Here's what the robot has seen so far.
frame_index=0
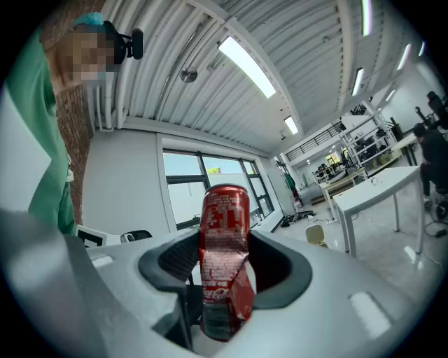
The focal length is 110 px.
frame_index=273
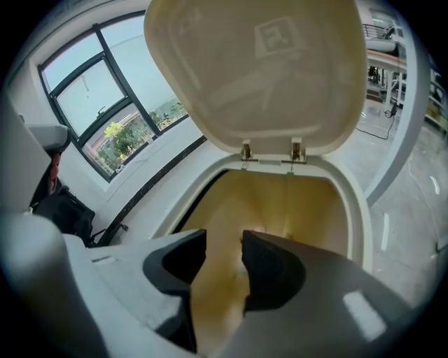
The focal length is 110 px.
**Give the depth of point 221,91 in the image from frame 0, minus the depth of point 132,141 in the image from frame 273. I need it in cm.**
40 cm

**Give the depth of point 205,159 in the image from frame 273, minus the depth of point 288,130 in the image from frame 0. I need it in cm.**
-224 cm

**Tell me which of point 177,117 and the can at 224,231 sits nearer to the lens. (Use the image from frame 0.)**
The can at 224,231

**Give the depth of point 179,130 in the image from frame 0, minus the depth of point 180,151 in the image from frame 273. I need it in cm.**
55 cm

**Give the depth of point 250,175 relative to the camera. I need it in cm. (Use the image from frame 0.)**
361 cm

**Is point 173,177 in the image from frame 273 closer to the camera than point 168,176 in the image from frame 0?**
Yes

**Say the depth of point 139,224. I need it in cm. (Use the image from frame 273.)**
81 cm

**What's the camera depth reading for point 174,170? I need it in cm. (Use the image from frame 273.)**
123 cm

